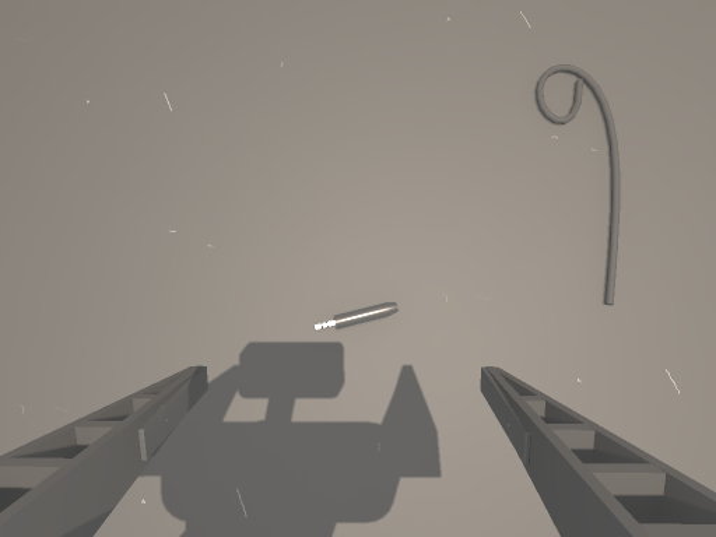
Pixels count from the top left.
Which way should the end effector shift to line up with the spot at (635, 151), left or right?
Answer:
right
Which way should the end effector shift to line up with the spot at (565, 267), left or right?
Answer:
right
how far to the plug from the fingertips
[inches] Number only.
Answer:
4.5
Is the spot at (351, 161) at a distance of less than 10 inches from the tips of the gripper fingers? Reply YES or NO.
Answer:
YES.
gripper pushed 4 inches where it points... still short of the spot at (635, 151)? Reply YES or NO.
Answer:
YES.
